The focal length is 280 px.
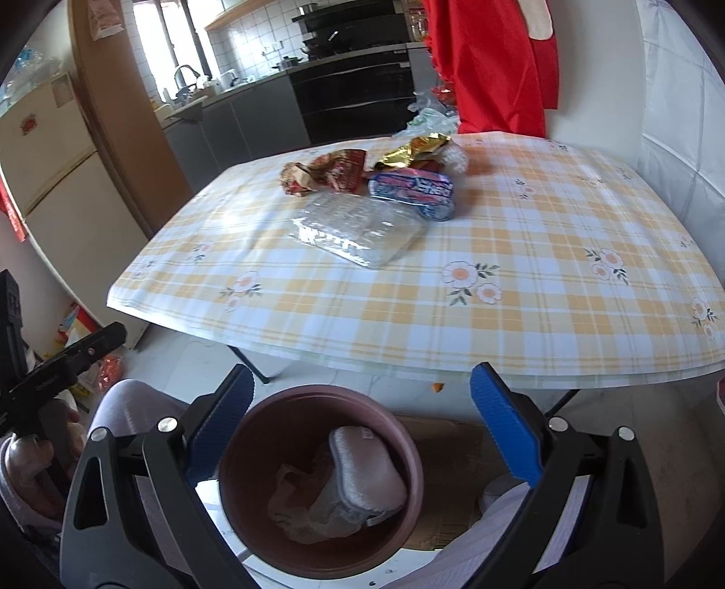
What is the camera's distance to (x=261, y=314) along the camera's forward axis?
0.996 ft

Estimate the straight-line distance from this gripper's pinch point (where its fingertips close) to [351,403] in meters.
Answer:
0.234

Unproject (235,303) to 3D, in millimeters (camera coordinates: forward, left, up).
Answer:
(326, 160, -16)

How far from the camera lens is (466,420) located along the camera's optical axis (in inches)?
23.86

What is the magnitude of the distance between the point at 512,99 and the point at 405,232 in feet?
1.552

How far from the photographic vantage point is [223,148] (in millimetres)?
1516

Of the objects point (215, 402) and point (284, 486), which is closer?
point (215, 402)

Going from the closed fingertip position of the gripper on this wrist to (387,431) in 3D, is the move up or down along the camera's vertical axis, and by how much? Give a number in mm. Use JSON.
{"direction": "down", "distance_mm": 143}

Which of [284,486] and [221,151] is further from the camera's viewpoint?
[221,151]

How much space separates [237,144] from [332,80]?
830 mm

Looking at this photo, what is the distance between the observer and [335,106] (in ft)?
5.812

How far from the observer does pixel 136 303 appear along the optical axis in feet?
1.282

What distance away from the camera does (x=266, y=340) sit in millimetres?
276

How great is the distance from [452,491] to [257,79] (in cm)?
272.9

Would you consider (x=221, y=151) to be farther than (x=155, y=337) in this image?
Yes

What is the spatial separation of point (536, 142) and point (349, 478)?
73.7 centimetres

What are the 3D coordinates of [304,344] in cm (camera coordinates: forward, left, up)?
(26.4, 5.7, -5.2)

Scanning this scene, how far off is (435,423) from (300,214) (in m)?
0.474

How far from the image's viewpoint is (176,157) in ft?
3.840

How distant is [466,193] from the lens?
38.5 centimetres

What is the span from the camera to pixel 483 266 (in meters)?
0.282

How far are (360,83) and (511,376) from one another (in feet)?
6.849

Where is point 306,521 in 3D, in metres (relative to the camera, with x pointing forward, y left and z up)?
(0.268, 0.074, -0.303)

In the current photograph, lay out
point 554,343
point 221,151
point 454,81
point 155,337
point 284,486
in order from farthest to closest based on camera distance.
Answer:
point 221,151 → point 155,337 → point 454,81 → point 284,486 → point 554,343

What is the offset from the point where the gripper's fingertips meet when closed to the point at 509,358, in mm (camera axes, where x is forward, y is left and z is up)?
(79, -123, -21)

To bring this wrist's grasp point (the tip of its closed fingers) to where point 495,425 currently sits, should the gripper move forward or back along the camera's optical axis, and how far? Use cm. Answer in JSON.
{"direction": "back", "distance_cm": 4.6}

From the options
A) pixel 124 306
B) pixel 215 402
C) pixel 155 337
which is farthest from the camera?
pixel 155 337
